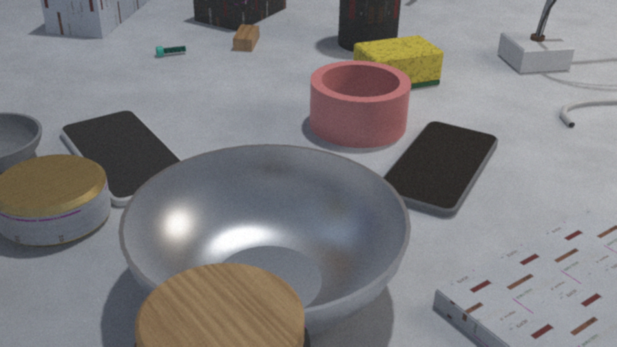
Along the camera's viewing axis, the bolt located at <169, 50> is 81.5 cm out.
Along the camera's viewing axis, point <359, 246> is 48.1 cm out.
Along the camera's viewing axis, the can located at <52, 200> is 49.2 cm out.
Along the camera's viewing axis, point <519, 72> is 79.2 cm out.
